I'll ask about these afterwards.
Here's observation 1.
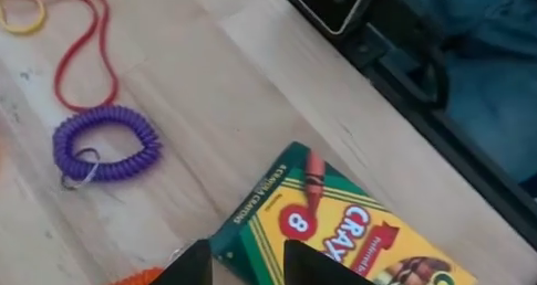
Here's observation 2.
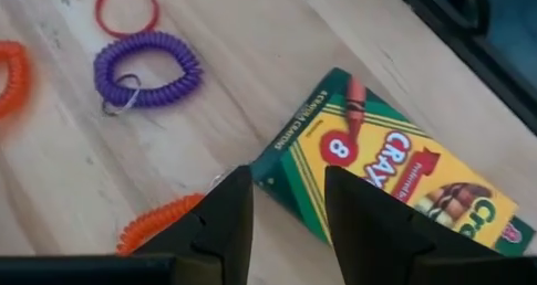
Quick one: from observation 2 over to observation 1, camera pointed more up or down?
Up.

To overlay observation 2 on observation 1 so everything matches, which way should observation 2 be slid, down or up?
Down.

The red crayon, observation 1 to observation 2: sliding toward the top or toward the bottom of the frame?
Toward the top.

